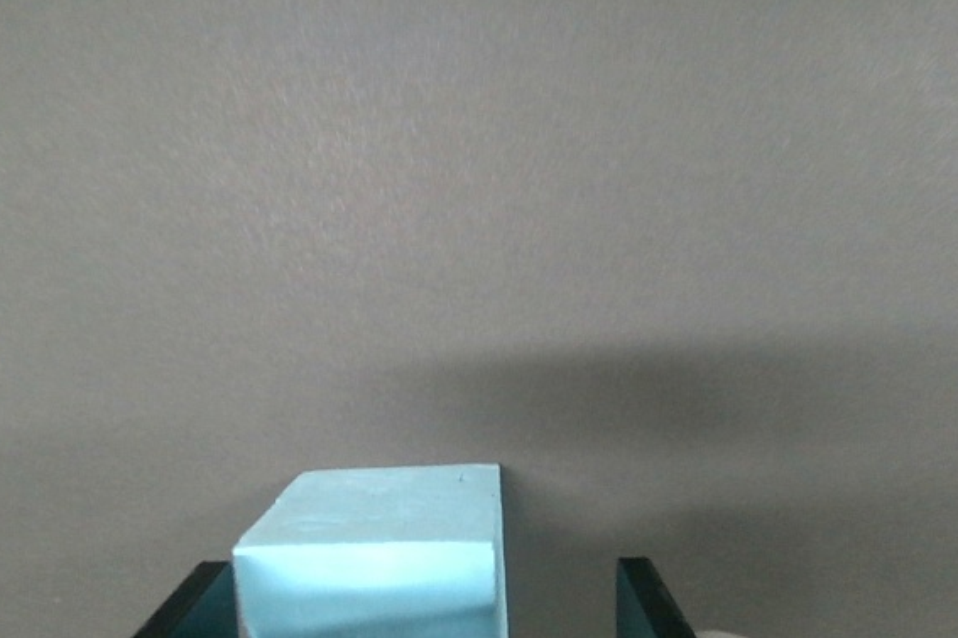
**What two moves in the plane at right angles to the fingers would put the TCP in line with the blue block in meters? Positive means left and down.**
(+0.011, -0.015)

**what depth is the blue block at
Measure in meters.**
0.140

